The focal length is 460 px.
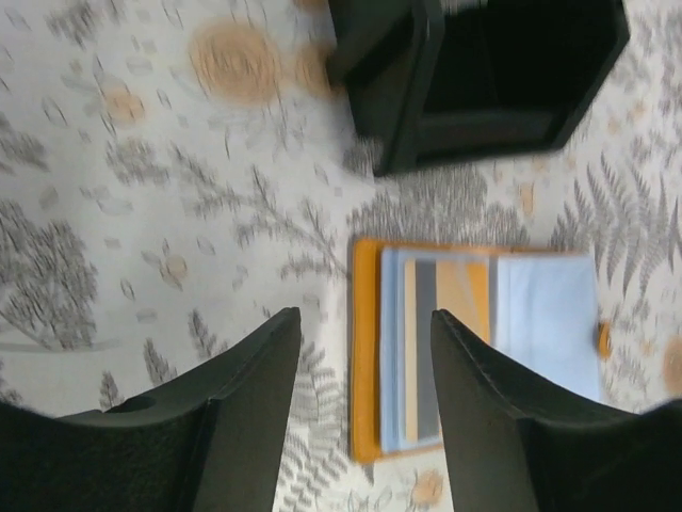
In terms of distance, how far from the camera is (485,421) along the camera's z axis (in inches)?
3.07

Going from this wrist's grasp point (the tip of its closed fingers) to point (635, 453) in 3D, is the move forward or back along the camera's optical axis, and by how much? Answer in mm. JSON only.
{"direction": "back", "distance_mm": 110}

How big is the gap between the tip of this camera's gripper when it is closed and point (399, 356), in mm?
72

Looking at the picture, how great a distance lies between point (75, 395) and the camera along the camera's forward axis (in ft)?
0.553

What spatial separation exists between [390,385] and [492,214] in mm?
117

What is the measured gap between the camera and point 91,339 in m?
0.173

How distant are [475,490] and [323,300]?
0.133 m

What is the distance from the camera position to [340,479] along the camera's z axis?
0.679 ft

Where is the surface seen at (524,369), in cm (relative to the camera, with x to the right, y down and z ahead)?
(3.8, 2.4, 9.2)

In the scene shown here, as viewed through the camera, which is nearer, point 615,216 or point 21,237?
point 21,237

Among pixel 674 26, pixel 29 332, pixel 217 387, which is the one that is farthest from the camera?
pixel 674 26

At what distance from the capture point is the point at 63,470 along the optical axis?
1.65 inches

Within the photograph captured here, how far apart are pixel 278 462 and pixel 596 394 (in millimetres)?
236

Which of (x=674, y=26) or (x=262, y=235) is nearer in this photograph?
(x=262, y=235)

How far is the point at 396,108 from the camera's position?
176 millimetres

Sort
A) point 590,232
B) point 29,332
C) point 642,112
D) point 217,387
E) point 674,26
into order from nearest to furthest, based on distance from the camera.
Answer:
point 217,387, point 29,332, point 590,232, point 642,112, point 674,26

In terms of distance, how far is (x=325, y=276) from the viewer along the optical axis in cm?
21.3

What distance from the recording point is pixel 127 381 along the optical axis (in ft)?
0.577

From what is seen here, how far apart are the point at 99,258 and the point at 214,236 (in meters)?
0.043

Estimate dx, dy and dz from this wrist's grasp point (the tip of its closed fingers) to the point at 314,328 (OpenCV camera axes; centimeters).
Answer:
(-2.0, 1.2, 6.0)

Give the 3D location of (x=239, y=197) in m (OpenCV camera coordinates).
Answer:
(-0.043, -0.025, 0.200)

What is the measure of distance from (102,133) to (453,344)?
0.503ft

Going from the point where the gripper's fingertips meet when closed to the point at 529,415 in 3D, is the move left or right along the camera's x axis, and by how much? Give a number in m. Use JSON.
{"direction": "right", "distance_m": 0.019}

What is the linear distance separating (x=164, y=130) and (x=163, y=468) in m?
0.163

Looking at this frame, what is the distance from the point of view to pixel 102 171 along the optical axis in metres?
0.179

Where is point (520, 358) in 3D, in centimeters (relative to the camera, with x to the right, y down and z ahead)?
(9.9, 5.7, 24.5)

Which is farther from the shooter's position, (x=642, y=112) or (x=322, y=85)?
(x=642, y=112)
